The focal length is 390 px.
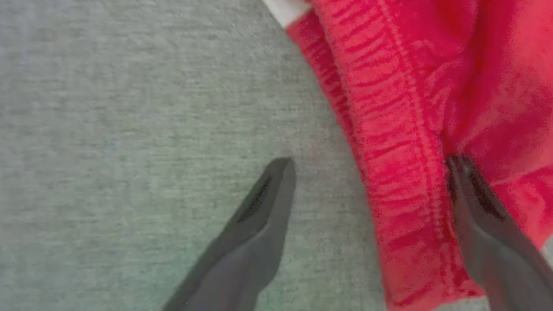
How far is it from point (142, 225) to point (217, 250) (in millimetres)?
34

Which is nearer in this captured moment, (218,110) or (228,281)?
(228,281)

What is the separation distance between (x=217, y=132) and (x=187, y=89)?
0.01 meters

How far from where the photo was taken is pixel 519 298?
0.06 m

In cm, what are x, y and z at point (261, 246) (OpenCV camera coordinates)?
(-0.3, 1.9, 8.2)

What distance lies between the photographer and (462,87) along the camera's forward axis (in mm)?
88

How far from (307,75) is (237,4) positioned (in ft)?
0.08

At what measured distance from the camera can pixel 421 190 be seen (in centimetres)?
9.1

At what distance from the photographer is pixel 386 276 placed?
97mm

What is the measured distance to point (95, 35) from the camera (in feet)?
0.35

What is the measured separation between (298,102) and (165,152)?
1.41 inches

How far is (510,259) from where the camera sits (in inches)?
2.64

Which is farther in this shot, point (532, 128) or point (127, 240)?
point (127, 240)

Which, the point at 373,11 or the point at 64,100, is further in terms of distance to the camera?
the point at 64,100

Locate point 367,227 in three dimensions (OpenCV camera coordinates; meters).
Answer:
(0.024, 0.019, 0.101)

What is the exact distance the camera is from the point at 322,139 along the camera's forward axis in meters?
0.10

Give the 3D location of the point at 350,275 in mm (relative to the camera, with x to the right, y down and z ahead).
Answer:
(19, 32, 102)

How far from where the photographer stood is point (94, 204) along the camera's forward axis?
0.350ft

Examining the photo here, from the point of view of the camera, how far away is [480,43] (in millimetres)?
82

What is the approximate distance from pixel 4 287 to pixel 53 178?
3.0cm

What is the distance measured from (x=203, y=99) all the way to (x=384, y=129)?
0.152ft
